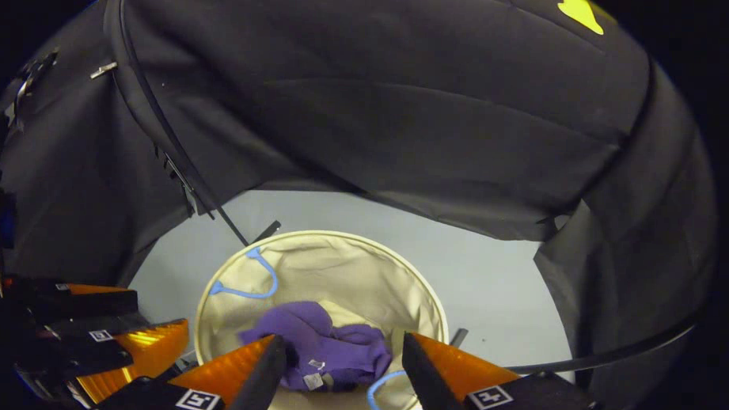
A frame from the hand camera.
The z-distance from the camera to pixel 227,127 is 30.6 inches.
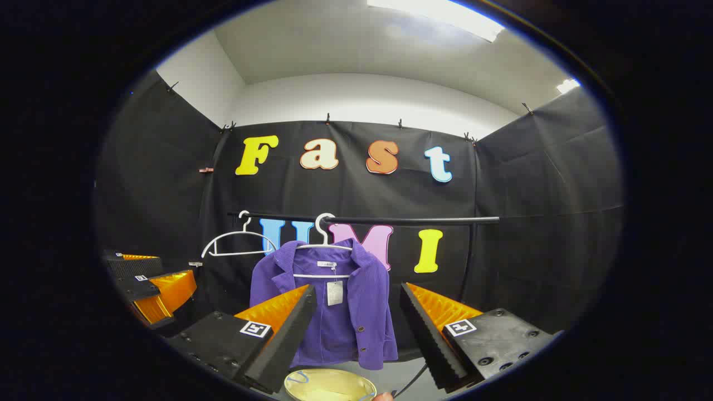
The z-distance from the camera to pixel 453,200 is 40.9 inches.
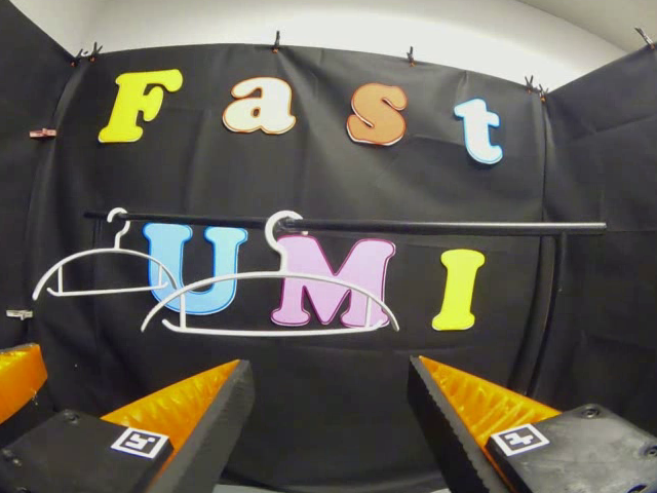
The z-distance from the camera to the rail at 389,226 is 16.0 inches.
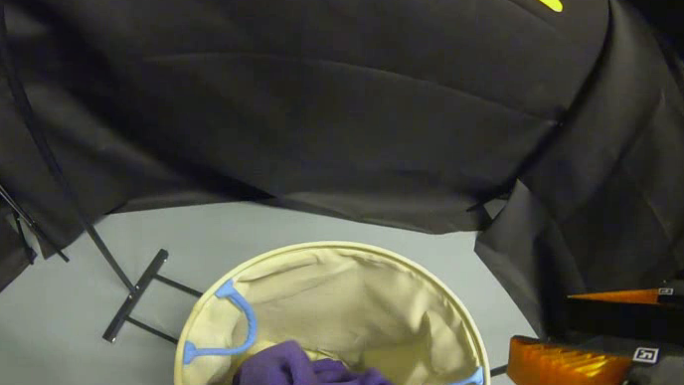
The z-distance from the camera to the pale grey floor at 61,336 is 22.6 inches.
